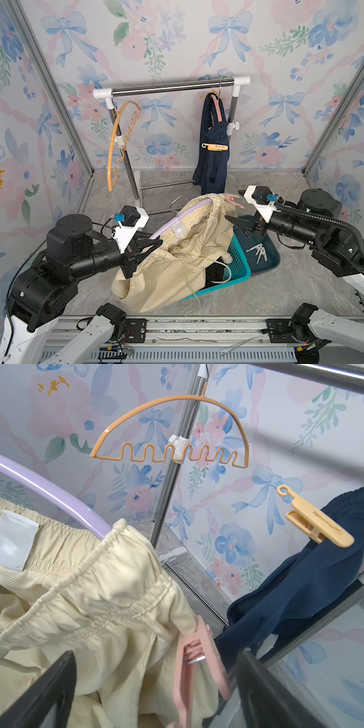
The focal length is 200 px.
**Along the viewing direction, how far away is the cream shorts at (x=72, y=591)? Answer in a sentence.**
From the viewpoint of this photo, the cream shorts at (x=72, y=591) is 4.5 inches away.

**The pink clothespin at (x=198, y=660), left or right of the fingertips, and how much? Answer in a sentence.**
The arm's lateral step to align the jaws with the pink clothespin at (x=198, y=660) is 0.7 inches right.

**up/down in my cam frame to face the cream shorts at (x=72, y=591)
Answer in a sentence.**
Aiming the end effector at the cream shorts at (x=72, y=591) requires, in the camera image, a move up.

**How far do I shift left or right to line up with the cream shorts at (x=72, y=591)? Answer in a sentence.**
Measured left/right from the fingertips, the cream shorts at (x=72, y=591) sits 2.0 inches left.

